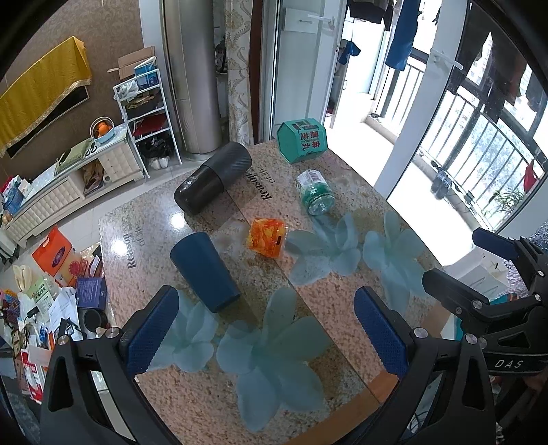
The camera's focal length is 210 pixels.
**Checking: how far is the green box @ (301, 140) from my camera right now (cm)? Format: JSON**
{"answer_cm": 44}

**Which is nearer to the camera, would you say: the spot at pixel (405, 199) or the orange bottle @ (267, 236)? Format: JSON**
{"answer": "orange bottle @ (267, 236)"}

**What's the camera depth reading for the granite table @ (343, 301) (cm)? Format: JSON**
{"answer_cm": 33}

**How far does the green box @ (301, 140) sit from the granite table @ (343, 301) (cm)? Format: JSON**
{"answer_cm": 34}

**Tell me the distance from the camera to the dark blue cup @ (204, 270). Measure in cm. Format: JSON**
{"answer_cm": 29}

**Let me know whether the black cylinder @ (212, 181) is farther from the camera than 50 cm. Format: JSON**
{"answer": false}

